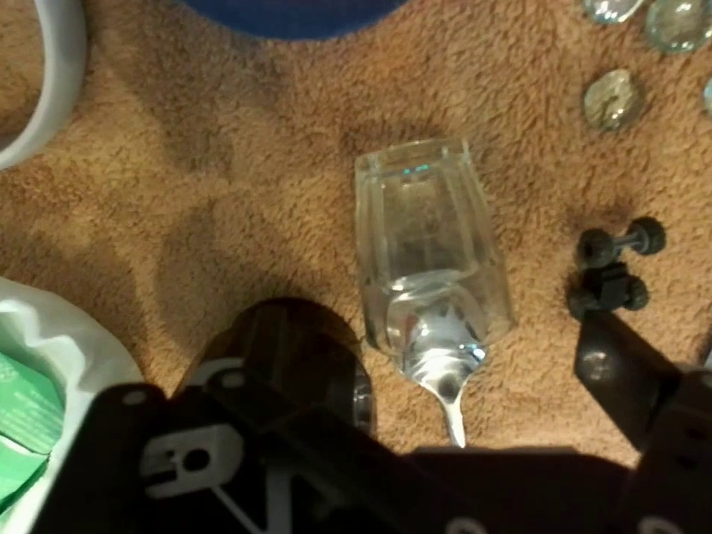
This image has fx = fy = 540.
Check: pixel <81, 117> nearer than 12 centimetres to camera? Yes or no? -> No
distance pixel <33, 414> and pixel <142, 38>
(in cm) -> 15.2
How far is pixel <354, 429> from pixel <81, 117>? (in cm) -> 16.1
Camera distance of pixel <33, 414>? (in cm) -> 21.2
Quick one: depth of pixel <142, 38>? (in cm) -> 17.6
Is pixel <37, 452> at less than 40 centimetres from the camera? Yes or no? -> Yes
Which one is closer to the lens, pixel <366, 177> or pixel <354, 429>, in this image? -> pixel <354, 429>
